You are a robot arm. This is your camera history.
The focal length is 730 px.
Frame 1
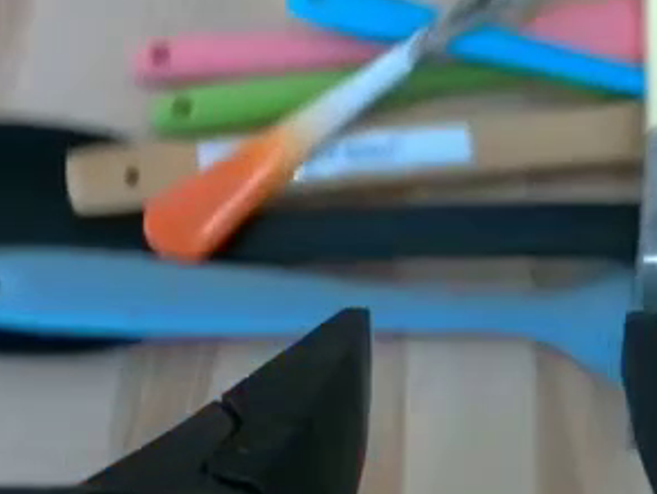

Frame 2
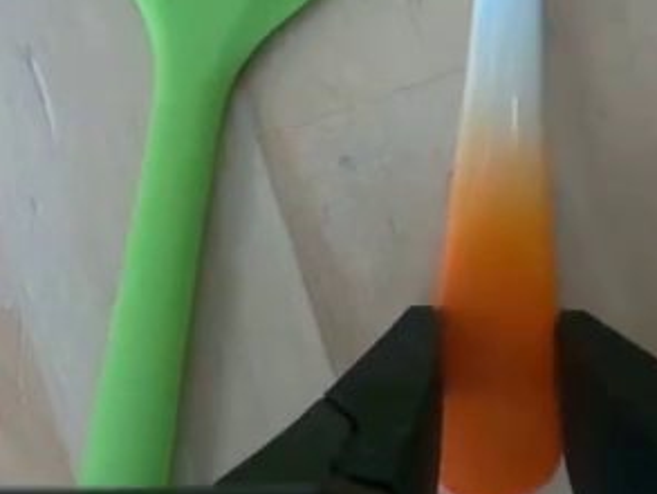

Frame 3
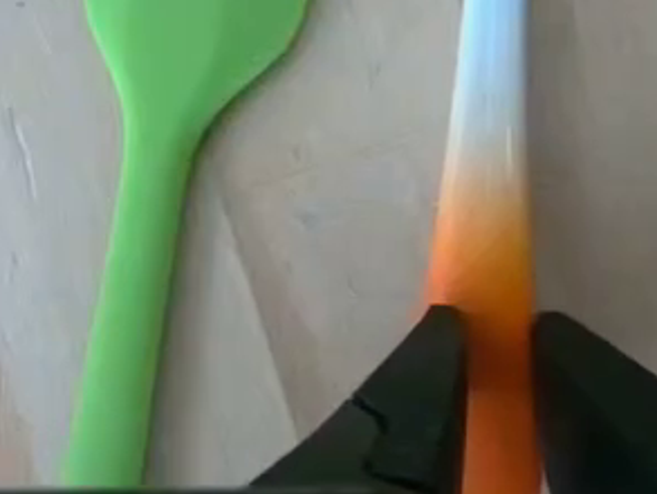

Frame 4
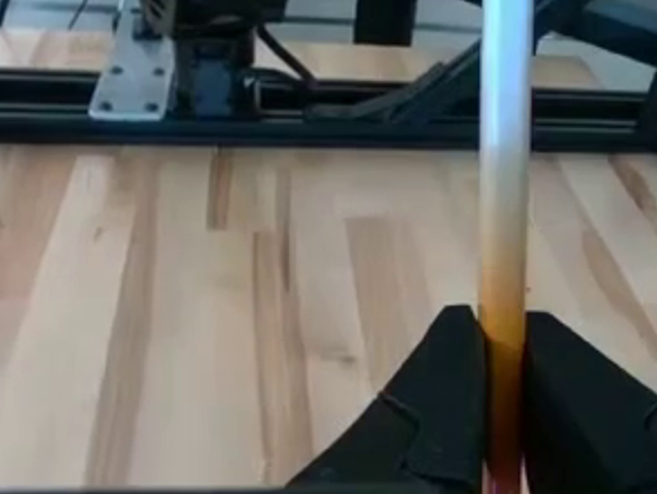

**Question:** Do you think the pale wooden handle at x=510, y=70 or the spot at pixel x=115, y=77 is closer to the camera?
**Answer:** pale wooden handle at x=510, y=70

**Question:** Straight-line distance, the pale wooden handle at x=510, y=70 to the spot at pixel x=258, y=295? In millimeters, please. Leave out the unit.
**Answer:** 349

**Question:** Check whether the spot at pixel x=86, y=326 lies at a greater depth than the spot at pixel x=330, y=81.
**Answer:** nope

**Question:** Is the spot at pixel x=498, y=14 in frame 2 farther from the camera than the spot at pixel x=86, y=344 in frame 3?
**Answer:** nope

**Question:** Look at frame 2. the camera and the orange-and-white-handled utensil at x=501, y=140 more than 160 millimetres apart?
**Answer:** nope

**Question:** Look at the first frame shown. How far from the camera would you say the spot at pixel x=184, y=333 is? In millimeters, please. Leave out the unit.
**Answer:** 227

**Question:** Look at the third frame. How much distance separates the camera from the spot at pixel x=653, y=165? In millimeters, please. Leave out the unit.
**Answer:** 96

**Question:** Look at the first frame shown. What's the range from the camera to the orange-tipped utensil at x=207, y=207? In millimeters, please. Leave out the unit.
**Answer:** 231

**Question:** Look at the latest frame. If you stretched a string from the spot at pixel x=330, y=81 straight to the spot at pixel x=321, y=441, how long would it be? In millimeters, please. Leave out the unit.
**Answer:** 328

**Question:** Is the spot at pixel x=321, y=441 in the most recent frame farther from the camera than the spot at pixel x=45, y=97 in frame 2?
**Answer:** yep

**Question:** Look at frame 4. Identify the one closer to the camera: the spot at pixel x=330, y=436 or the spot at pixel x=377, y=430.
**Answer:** spot at pixel x=377, y=430

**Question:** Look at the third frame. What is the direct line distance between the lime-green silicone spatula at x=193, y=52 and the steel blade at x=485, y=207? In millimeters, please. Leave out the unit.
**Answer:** 46

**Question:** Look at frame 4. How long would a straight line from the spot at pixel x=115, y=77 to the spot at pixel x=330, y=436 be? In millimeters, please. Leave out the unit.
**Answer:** 327

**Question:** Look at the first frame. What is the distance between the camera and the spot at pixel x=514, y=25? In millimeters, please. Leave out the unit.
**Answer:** 274

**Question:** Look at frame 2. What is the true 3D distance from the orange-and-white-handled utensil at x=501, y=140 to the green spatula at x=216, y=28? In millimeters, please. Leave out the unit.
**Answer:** 41

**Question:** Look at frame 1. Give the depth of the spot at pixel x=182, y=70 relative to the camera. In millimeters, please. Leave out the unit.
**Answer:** 258

